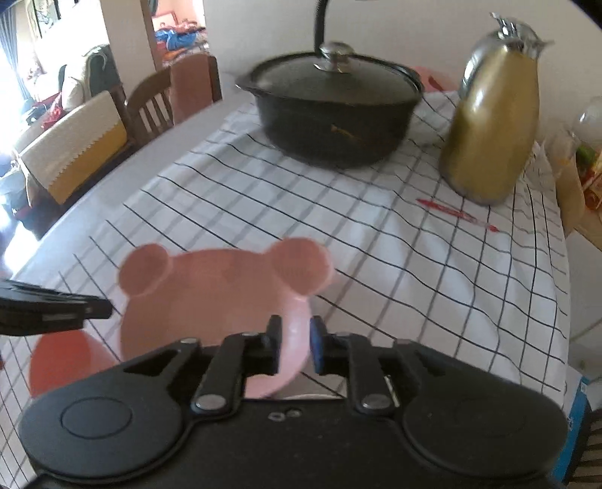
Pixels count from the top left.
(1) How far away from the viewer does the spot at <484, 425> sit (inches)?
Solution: 1.6 inches.
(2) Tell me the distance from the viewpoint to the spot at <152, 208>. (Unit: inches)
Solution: 14.8 inches.
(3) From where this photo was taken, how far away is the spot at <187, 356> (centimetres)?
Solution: 7.6 centimetres.
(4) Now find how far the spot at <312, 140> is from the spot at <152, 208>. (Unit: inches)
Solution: 9.9 inches.
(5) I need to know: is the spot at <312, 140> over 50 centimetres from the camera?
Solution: No.
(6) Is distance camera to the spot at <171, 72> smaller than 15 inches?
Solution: No.
